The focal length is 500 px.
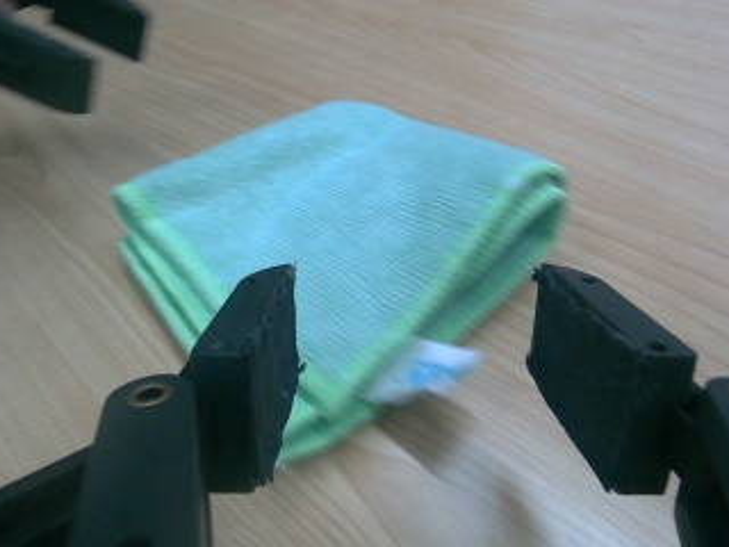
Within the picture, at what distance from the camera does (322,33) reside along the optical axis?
338mm

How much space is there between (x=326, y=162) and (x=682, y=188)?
143 mm

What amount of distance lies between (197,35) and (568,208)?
11.85 inches

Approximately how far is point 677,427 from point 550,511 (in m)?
0.066

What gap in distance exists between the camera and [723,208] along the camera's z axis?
0.184m

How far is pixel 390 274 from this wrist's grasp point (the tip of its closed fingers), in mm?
39

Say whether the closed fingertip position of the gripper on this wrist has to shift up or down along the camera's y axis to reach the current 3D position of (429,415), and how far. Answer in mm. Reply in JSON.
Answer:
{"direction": "down", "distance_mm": 35}

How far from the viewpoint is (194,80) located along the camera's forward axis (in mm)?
310

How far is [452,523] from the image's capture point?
0.122 m

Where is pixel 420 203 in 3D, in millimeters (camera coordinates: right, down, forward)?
(18, -23, 162)

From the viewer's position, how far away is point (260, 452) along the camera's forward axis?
0.239 ft

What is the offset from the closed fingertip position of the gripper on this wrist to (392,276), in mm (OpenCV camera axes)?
(-2, -5, 38)

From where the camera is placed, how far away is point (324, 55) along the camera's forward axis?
31.3cm

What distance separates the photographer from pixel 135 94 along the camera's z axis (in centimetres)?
30.6

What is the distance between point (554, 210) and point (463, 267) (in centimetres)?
3.9

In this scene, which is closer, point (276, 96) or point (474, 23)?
point (276, 96)

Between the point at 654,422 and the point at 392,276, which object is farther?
the point at 392,276

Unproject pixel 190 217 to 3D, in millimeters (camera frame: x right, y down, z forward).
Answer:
(-67, -21, 191)

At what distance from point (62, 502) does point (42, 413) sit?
0.384ft

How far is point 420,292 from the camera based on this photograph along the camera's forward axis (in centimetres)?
14.2

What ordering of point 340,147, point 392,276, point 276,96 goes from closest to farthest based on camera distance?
1. point 392,276
2. point 340,147
3. point 276,96

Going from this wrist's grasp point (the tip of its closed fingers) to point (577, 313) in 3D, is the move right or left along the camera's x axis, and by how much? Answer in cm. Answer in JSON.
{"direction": "right", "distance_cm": 2.5}

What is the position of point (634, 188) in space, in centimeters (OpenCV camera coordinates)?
(10.9, -3.5, 19.8)

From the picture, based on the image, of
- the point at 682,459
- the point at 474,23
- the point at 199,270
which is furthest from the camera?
the point at 474,23

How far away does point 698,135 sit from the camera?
0.216m

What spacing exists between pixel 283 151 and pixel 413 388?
0.119 meters

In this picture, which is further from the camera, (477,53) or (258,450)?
(477,53)
